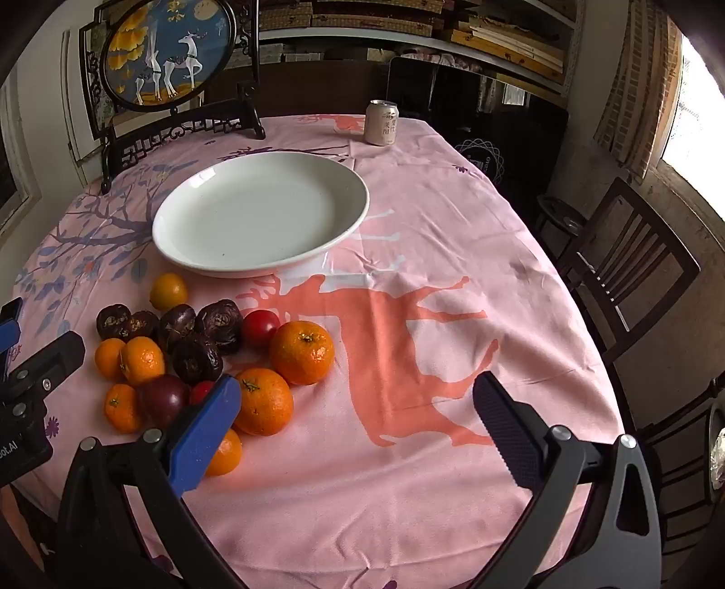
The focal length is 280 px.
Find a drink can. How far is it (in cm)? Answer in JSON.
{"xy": [382, 122], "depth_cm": 46.2}
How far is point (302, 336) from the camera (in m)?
0.181
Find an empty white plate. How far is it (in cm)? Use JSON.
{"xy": [349, 190], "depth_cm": 32.8}
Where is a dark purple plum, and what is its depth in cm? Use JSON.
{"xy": [164, 399], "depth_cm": 14.1}
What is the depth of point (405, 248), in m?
0.293
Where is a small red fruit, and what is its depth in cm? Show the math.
Position in the image: (259, 327)
Edge pixels: (248, 347), (268, 310)
Span in pixels = sqrt((268 - 248)^2 + (347 - 310)^2) = 42 px
Real span ≈ 3.1 cm
Distance = focal length * real span / span in pixels = 280 * 3.1 / 42 = 20.7 cm
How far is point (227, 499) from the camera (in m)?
0.127
